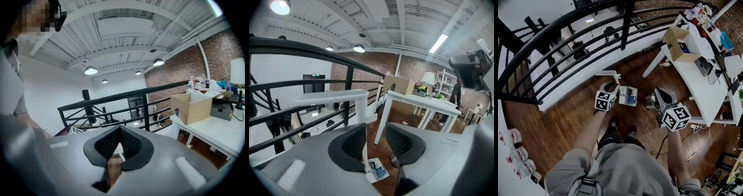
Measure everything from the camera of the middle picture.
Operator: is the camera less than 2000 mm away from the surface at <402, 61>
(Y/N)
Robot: N
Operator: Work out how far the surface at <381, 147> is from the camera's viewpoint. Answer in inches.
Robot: I'd estimate 30.0 in.
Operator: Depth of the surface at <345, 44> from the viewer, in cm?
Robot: Close to 338.0 cm.
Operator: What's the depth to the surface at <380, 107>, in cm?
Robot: Maybe 192.1 cm.
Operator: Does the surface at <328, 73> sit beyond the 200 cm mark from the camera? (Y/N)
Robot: Y
